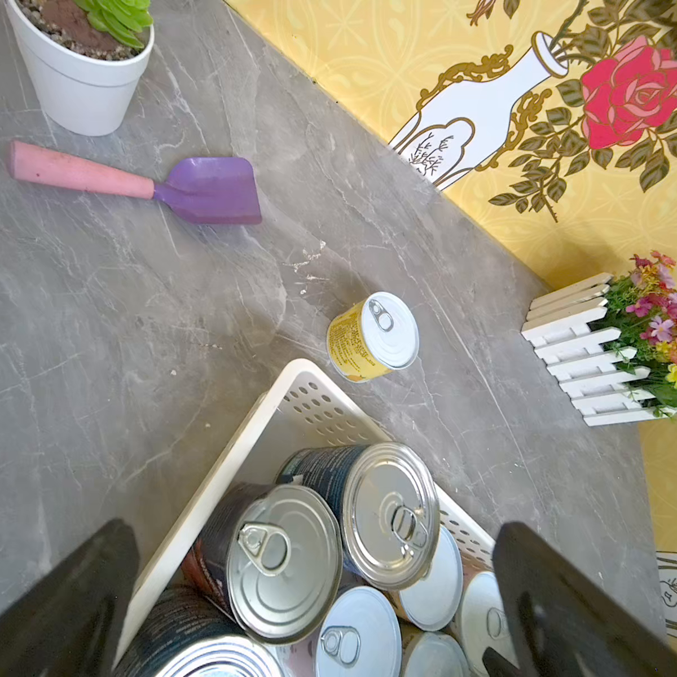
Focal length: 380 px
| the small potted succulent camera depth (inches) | 10.6 |
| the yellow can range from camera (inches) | 14.1 |
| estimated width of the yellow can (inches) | 3.7 |
